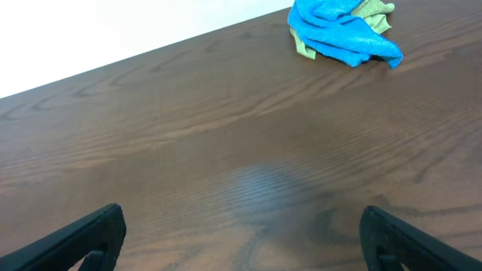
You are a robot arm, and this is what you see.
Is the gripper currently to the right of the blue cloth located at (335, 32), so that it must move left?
No
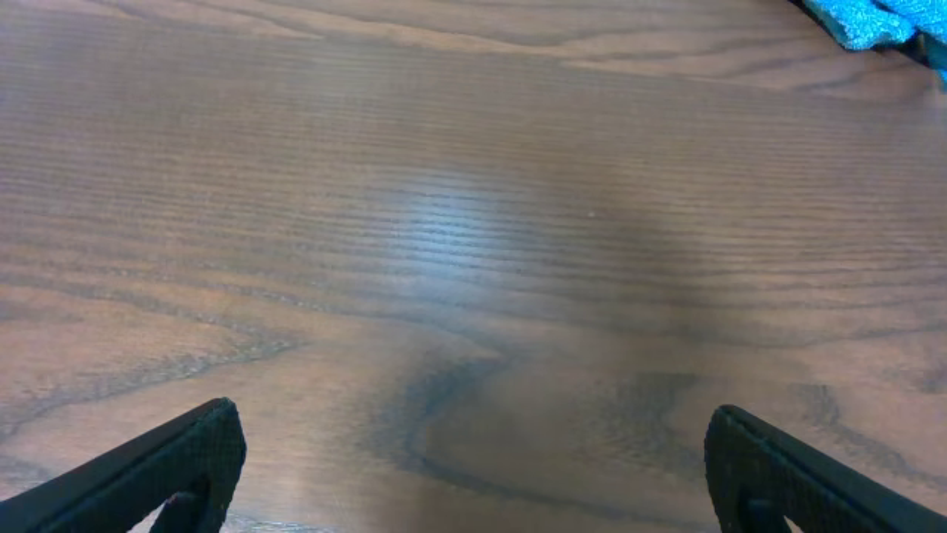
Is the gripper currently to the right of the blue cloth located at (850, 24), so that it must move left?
No
